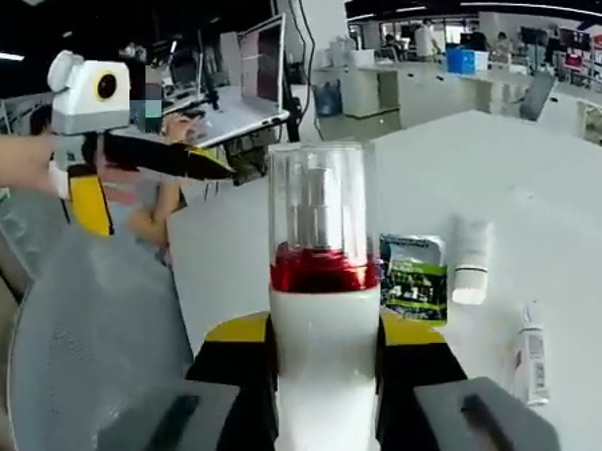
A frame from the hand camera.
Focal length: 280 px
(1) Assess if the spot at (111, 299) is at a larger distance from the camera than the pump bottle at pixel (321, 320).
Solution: yes
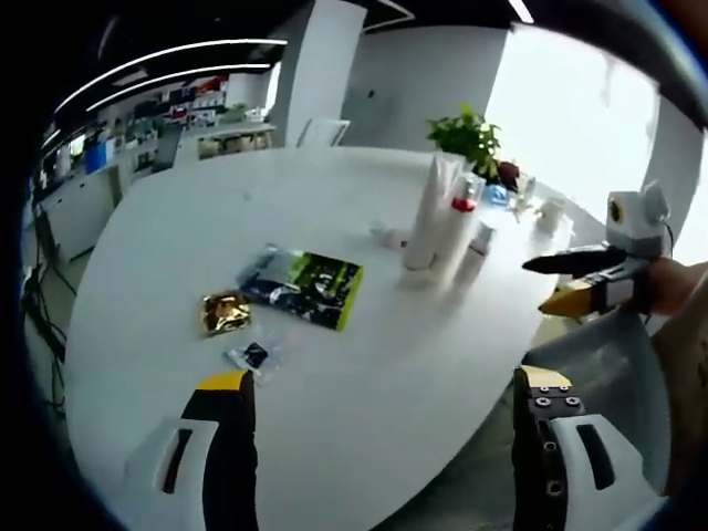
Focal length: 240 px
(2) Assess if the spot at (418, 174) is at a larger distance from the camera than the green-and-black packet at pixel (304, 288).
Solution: yes
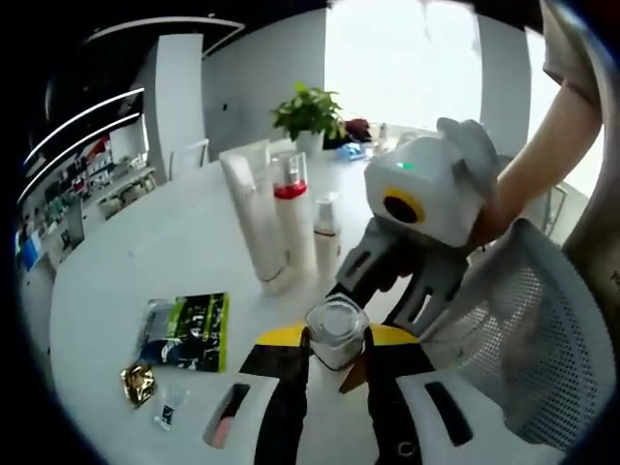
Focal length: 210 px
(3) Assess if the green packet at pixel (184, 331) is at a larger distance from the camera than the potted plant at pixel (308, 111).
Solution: no
